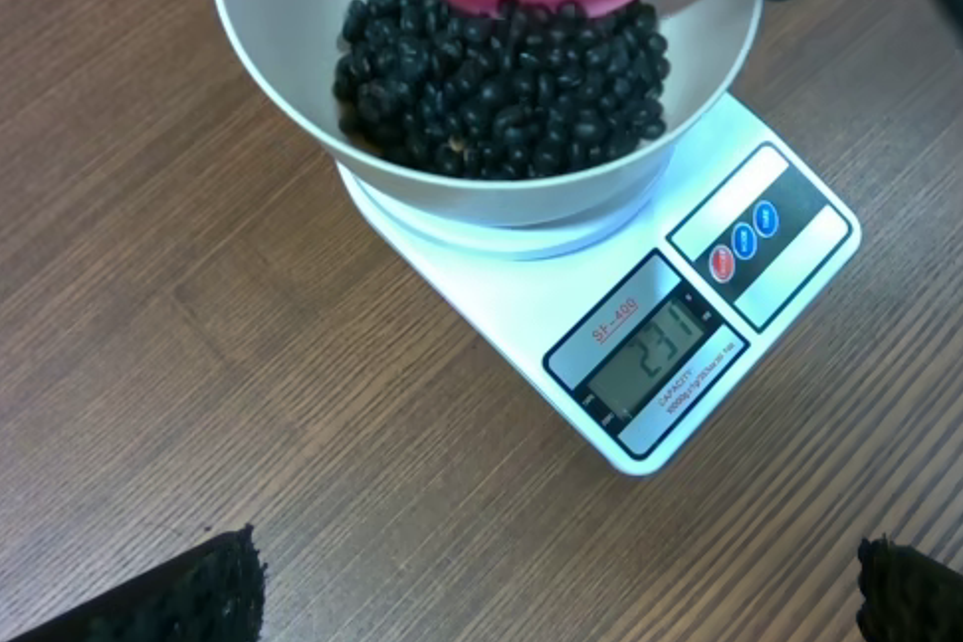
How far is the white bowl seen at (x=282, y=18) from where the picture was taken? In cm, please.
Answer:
20.6 cm
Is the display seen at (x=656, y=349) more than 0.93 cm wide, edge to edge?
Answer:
Yep
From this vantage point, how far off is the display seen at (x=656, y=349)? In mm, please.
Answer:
257 mm
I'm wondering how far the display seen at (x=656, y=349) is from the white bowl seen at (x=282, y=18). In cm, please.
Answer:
17.4 cm
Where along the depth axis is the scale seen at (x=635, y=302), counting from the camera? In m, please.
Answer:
0.259 m
